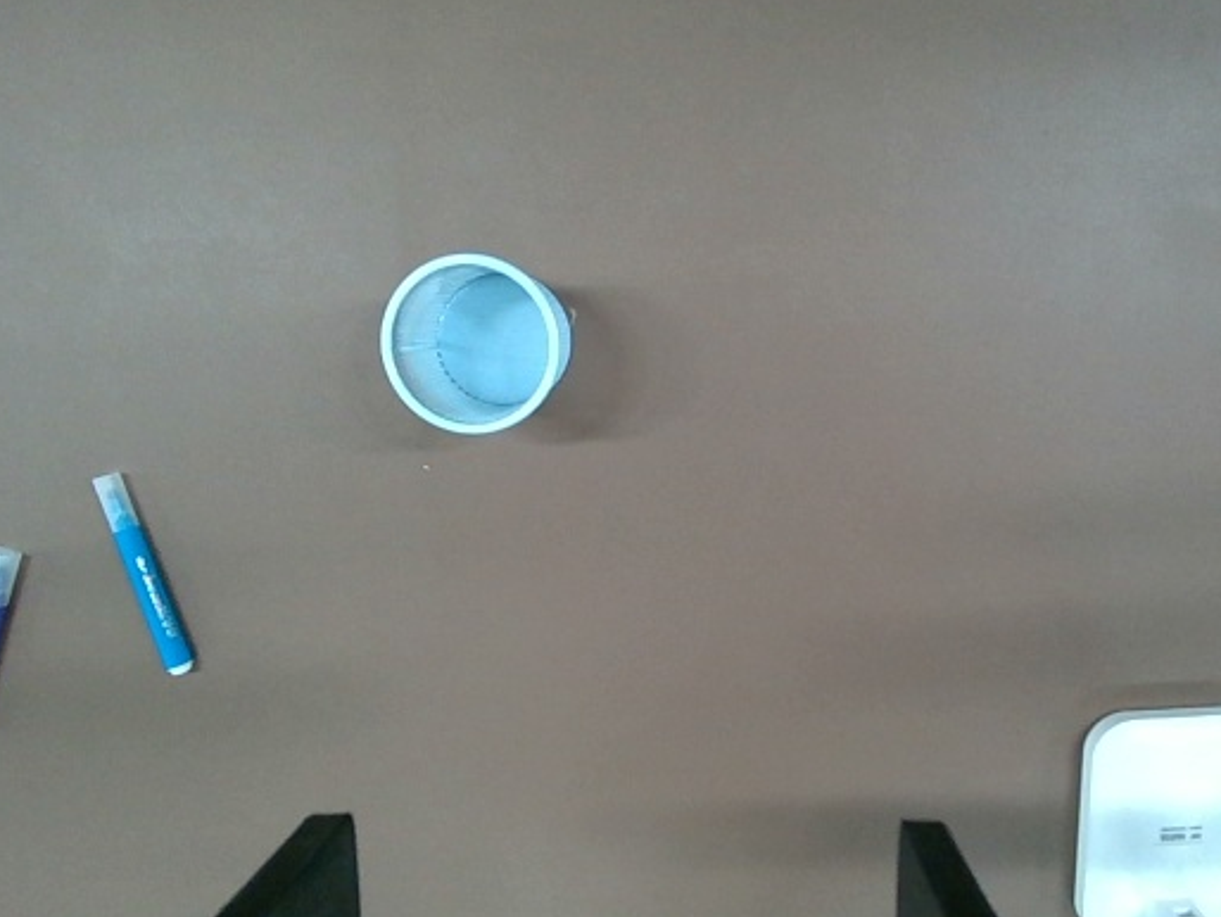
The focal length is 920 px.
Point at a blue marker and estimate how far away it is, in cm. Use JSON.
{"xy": [143, 571], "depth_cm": 57.1}
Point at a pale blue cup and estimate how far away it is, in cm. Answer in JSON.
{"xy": [476, 345], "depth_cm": 54.9}
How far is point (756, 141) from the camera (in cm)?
54.1
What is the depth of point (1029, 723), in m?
0.617
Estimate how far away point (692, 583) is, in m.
0.591
